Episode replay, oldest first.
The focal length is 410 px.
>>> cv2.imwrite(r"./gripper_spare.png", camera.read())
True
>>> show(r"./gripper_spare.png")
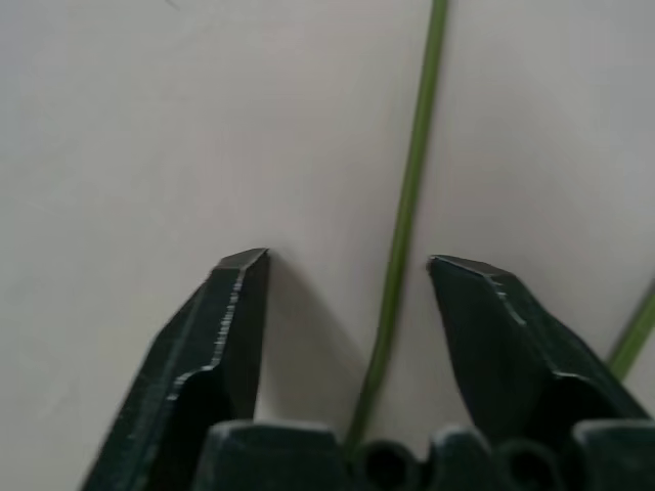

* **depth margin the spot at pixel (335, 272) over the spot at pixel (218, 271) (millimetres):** 28
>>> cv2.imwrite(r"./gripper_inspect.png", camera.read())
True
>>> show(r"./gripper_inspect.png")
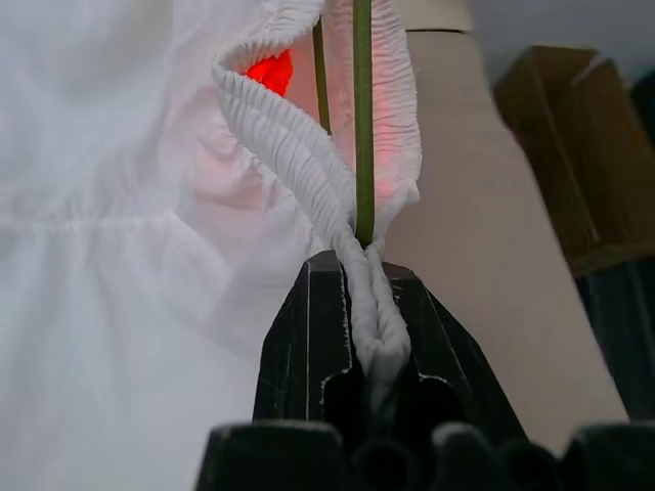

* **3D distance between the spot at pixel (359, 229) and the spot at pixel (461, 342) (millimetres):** 30
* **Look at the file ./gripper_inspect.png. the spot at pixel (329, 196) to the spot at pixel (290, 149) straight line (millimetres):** 18
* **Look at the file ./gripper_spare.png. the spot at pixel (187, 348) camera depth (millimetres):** 61
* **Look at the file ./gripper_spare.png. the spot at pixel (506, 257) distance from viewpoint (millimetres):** 103
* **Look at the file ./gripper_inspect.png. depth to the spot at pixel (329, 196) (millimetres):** 91
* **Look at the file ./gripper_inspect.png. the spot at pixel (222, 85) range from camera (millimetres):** 101
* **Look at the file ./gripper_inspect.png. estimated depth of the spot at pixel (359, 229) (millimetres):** 82
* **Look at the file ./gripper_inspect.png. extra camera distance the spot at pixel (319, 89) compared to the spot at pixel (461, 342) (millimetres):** 72
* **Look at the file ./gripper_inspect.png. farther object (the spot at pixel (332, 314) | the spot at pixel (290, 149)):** spot at pixel (290, 149)
